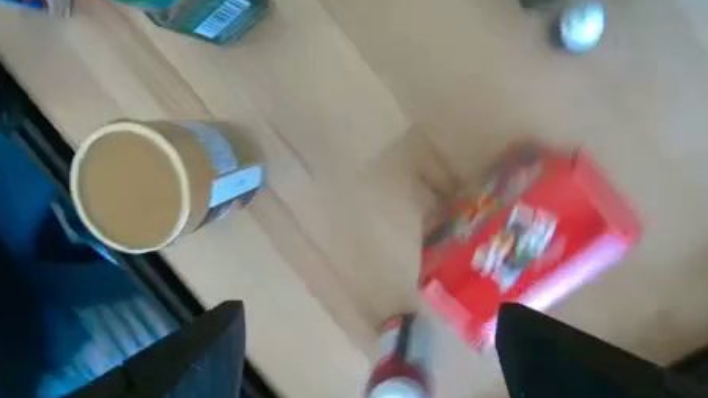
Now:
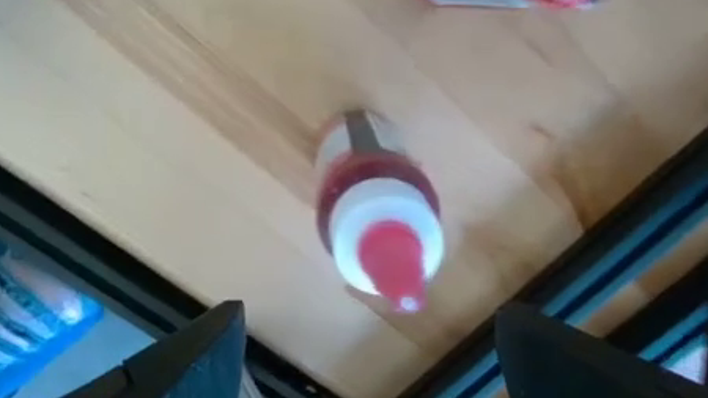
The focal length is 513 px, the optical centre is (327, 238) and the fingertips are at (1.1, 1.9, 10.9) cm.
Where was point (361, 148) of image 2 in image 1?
[398, 355]
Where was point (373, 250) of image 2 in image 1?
out of view
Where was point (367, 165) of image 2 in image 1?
[398, 370]
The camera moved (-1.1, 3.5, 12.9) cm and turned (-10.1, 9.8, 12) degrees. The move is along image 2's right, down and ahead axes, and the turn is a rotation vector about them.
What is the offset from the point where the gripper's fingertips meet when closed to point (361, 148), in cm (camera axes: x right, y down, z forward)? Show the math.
In image 1: (398, 355)
Lens distortion: small
Corrected for the turn = (398, 355) rotated by (10.1, -9.8, -12) degrees = (322, 255)
Parallax in y = 255 − 148 = 107 px
Pixels from centre = 255 − 238 = 17 px
Depth = (focal length × move down − pixels from centre × move ahead) / parallax = (513 × 3.5 − 17 × 12.9) / 107 = (1795.5 − 219.3) / 107 = 1576.2 / 107 = 14.7 cm
Right of the camera = (x − centre x) × depth / focal length = (361 − 327) × 14.7 / 513 = 1.0 cm
Down from the camera = (y − centre y) × depth / focal length = (148 − 238) × 14.7 / 513 = -2.6 cm
From the fingertips = (right, down, depth) − fingertips = (1.0, -2.6, 14.7) − (1.1, 1.9, 10.9) = (-0.1, -4.5, 3.8) cm
Between the fingers? no
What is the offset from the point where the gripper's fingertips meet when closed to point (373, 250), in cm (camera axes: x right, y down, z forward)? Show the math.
In image 1: out of view, so can't triangulate
Depth ≈ 11.9 cm
Right of the camera = (x − centre x) × depth / focal length = (373 − 327) × 11.9 / 513 = 1.1 cm
Down from the camera = (y − centre y) × depth / focal length = (250 − 238) × 11.9 / 513 = 0.3 cm
From the fingertips = (right, down, depth) − fingertips = (1.1, 0.3, 11.9) − (1.1, 1.9, 10.9) = (0.0, -1.6, 1.0) cm
Between the fingers? maybe
